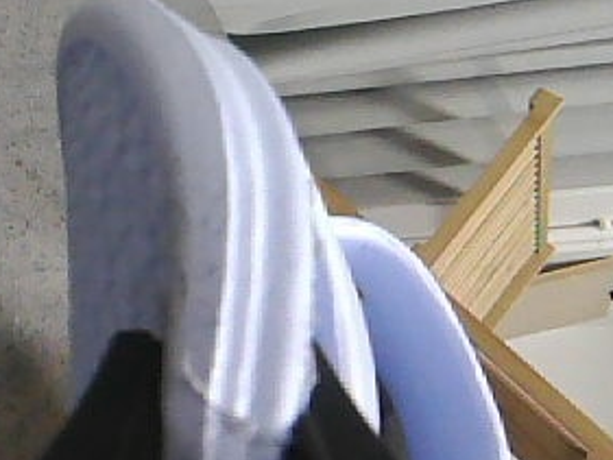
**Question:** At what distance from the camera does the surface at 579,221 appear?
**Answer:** 54.4 inches.

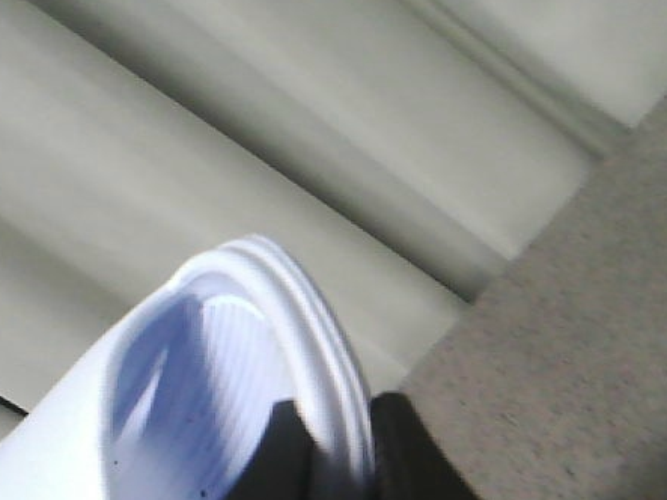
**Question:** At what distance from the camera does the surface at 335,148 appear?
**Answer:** 20.2 inches.

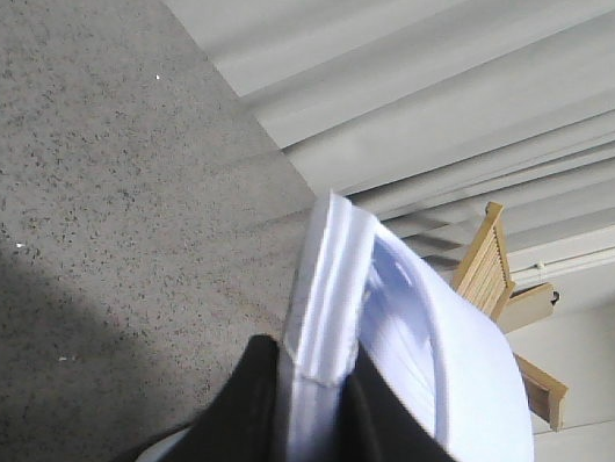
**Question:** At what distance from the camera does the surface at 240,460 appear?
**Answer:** 2.8 inches.

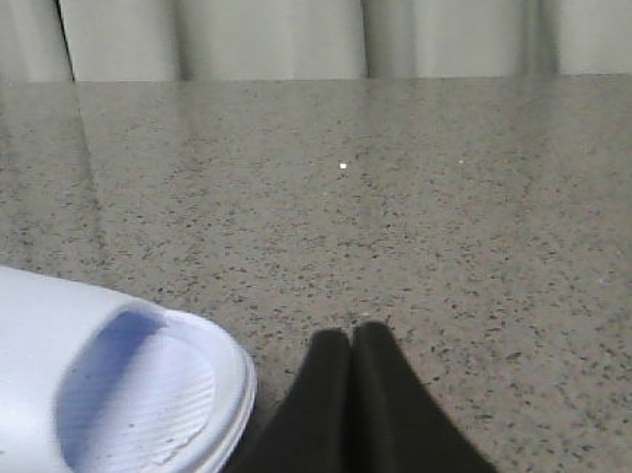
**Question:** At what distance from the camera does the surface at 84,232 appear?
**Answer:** 14.8 inches.

